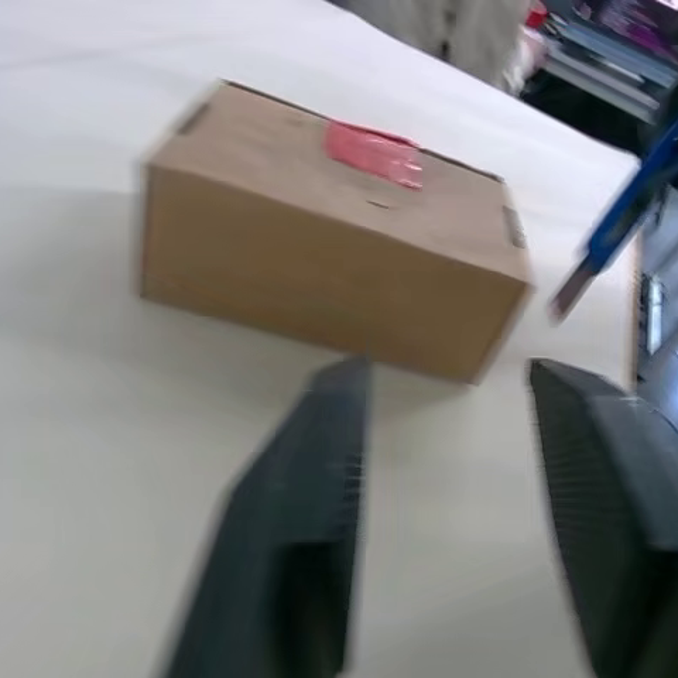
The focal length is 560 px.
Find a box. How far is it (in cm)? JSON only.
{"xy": [271, 236], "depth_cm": 19.3}
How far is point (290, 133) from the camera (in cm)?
22.9
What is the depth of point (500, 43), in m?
0.882
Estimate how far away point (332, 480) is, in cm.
6.4
